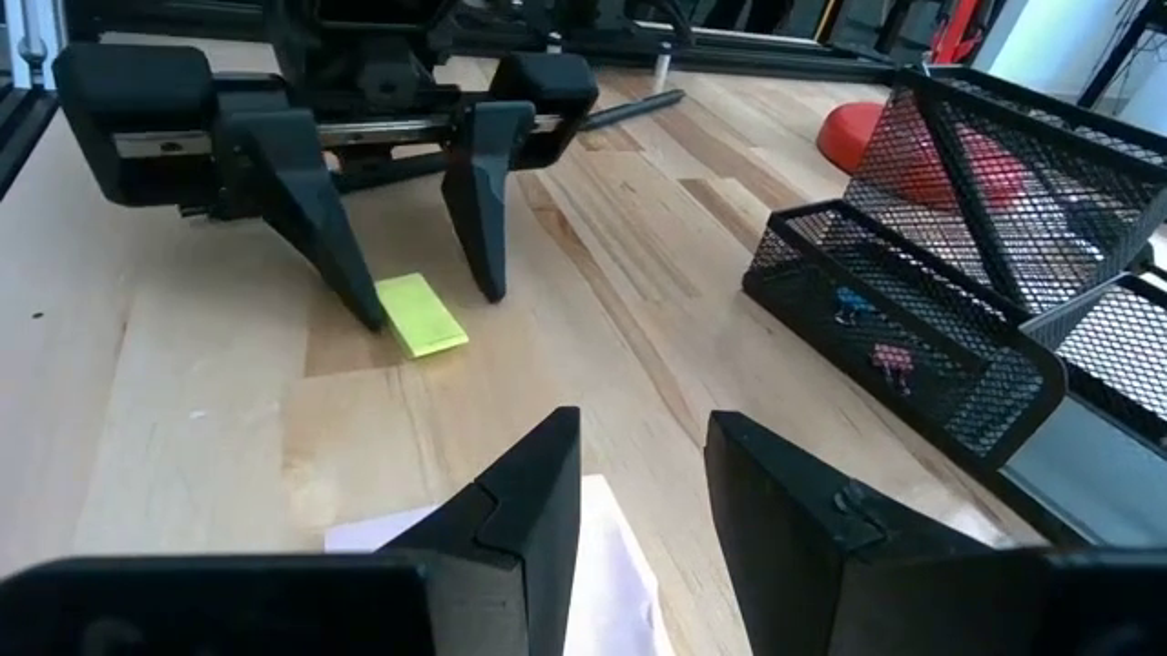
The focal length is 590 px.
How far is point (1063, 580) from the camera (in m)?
0.035
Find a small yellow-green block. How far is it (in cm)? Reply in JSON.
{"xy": [427, 328], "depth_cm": 21.2}
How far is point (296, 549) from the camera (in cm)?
14.5
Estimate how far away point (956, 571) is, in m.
0.043
